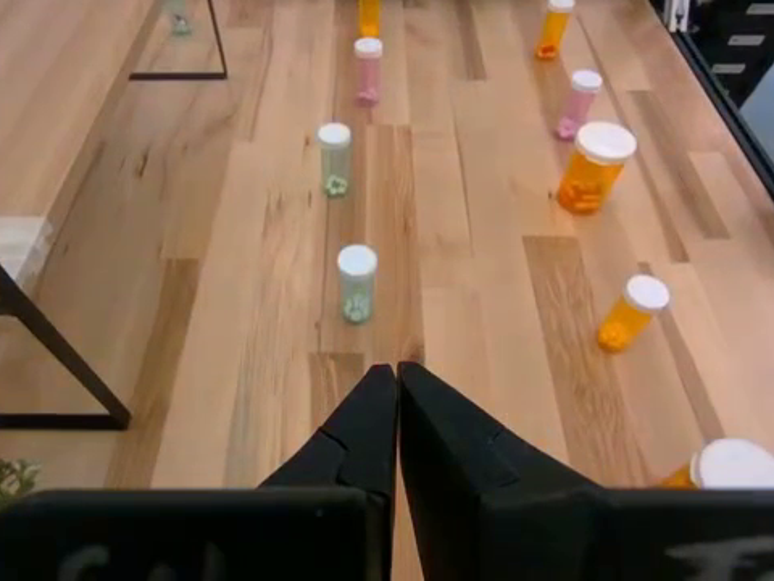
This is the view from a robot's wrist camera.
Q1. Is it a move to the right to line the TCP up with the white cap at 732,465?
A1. yep

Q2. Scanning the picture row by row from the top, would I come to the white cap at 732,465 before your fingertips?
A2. nope

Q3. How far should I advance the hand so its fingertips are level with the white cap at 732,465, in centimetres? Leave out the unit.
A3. 12.4

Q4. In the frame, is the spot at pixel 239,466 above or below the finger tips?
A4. below

